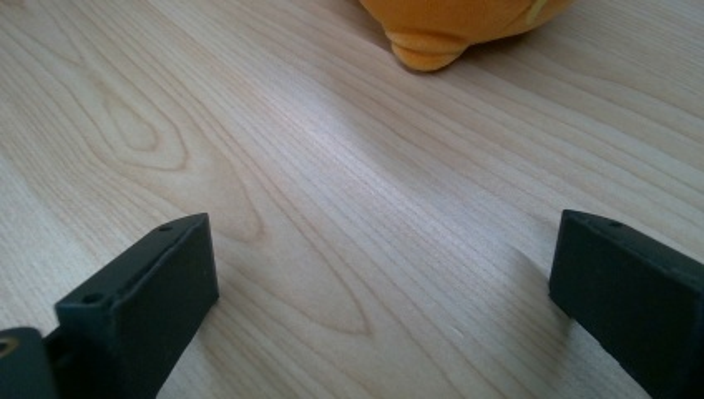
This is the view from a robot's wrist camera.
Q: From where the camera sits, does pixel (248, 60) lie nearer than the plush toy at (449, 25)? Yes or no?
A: No
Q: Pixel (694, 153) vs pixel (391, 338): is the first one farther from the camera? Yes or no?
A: Yes
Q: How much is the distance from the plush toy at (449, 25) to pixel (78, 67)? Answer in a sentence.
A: The plush toy at (449, 25) and pixel (78, 67) sit about 0.136 m from each other.
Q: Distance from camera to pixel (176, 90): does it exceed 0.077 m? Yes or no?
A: Yes
